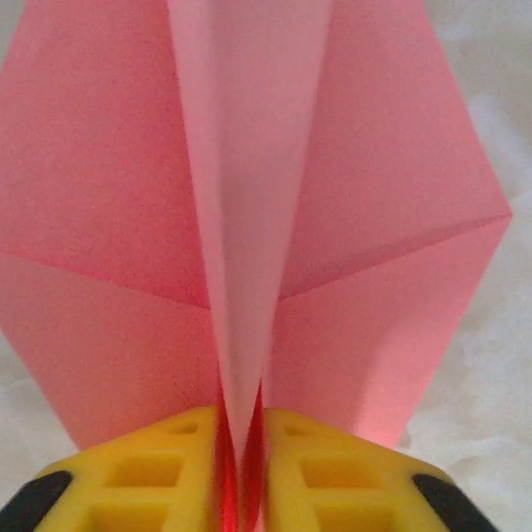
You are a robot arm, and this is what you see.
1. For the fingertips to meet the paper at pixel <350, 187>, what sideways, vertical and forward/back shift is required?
right by 0.8 inches / up by 1.9 inches / forward by 0.5 inches
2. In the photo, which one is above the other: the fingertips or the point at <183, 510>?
the fingertips
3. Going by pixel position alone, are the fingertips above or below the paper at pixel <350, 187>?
below
